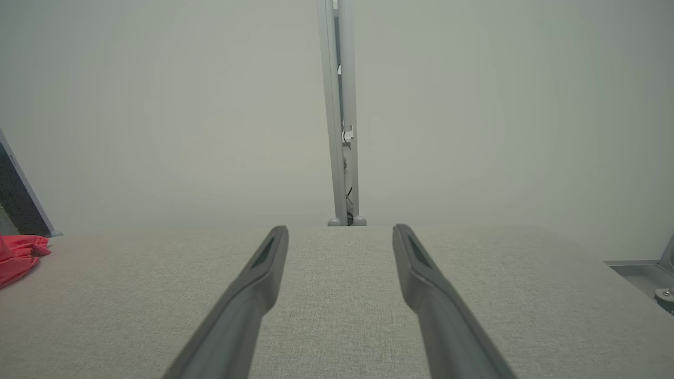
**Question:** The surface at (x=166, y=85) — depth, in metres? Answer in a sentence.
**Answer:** The distance from the camera to the surface at (x=166, y=85) is 0.648 m.

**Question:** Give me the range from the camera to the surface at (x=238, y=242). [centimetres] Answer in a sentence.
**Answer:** The surface at (x=238, y=242) has a depth from the camera of 43.1 cm.

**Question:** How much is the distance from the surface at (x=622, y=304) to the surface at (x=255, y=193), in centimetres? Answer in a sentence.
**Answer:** A straight line from the surface at (x=622, y=304) to the surface at (x=255, y=193) would be 75.4 cm long.

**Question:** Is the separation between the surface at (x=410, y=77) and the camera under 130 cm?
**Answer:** Yes.

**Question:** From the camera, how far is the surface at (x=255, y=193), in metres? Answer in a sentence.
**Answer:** From the viewpoint of this photo, the surface at (x=255, y=193) is 0.759 m away.

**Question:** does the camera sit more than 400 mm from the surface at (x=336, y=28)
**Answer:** Yes.

